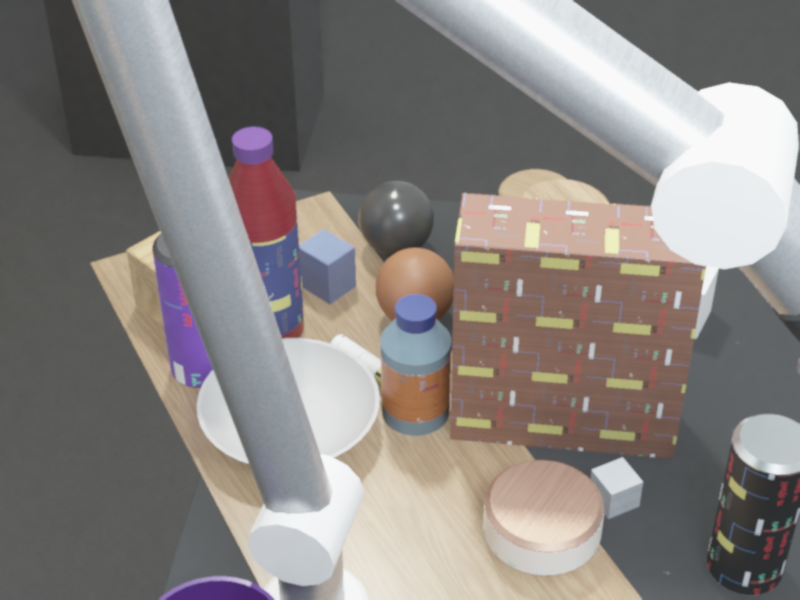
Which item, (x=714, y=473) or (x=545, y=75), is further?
(x=714, y=473)

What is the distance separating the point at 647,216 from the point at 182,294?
35.2 centimetres

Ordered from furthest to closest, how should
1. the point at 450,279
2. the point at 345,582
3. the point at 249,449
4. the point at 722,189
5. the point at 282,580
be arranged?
1. the point at 450,279
2. the point at 345,582
3. the point at 282,580
4. the point at 249,449
5. the point at 722,189

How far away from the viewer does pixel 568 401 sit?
3.515ft

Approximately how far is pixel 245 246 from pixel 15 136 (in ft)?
6.730

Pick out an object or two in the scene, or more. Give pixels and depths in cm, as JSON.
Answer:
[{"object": "block", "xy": [617, 487], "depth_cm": 104.3}, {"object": "box", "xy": [569, 327], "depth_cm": 102.3}]

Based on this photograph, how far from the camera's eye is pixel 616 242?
3.237 ft

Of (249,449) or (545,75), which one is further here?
(249,449)

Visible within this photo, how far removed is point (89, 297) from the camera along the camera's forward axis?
234.9cm

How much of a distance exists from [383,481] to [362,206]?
0.920 feet

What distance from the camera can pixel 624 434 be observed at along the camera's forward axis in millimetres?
1087

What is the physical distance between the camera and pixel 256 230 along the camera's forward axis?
1.108 meters

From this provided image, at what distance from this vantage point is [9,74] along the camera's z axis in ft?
9.374

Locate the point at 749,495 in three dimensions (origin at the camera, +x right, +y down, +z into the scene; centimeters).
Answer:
(22.7, 12.7, 93.7)

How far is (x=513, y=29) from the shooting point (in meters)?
0.596

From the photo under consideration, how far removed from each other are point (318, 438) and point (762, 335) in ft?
1.265

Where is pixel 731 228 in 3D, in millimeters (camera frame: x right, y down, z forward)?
(140, -30, 610)

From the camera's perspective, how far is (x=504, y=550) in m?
1.011
